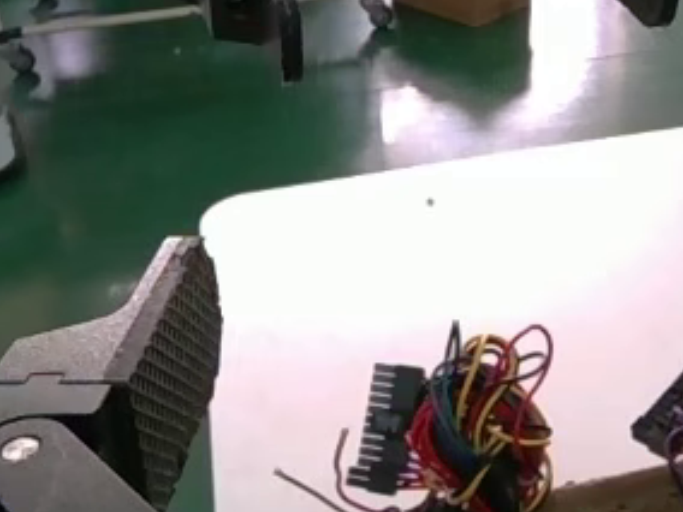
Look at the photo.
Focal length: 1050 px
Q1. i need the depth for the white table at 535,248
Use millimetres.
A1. about 949 millimeters

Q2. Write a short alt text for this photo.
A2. Gripper beside a tangled wire bundle on a table

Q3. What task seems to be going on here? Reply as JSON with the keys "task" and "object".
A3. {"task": "handling or picking up a cable with a gripper", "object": "bundle of coloured wires with a black connector"}

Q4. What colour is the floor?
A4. Dark green

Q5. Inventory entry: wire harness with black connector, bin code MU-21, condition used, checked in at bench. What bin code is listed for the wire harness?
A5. MU-21

